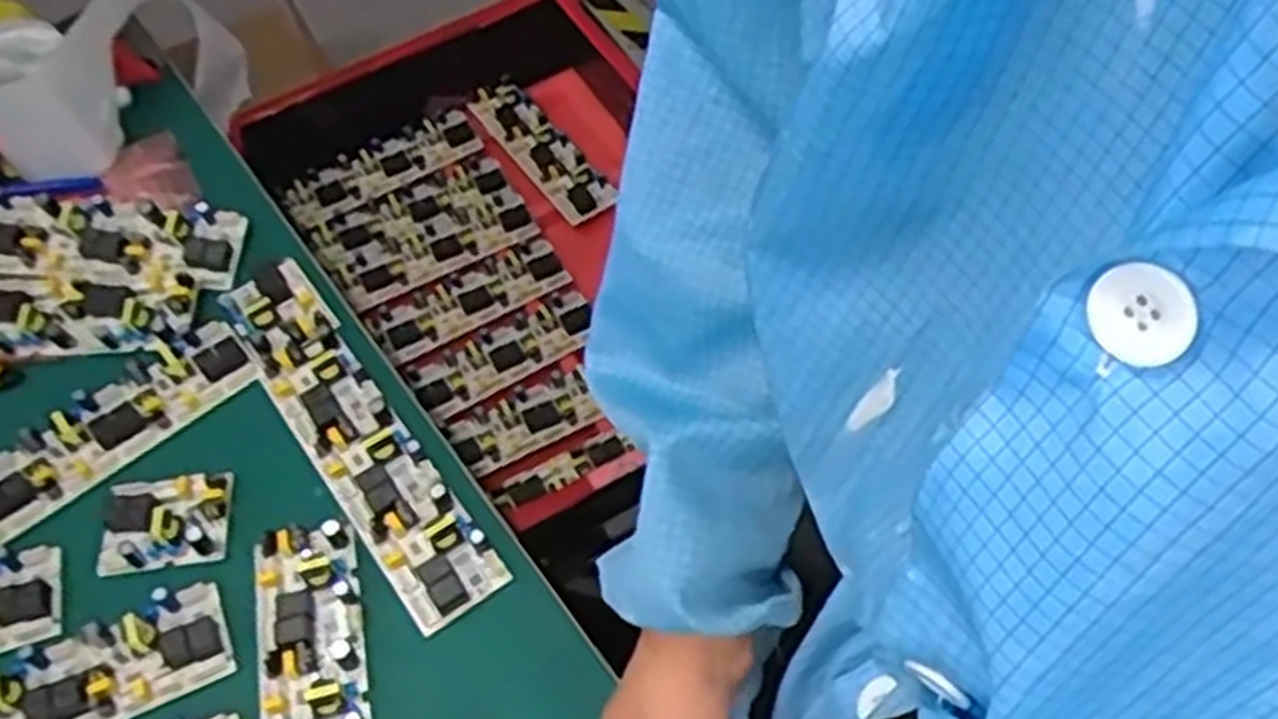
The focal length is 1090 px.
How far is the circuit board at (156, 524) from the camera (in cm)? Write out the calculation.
Opposite edges: (102, 534), (230, 515)
Physical size: about 8.4 cm
Size in the image = sqrt((230 - 102)^2 + (534 - 515)^2) = 129 px
Distance from the camera = focal length * physical size / size in the image = 1090 * 8.4 / 129 = 71.0 cm
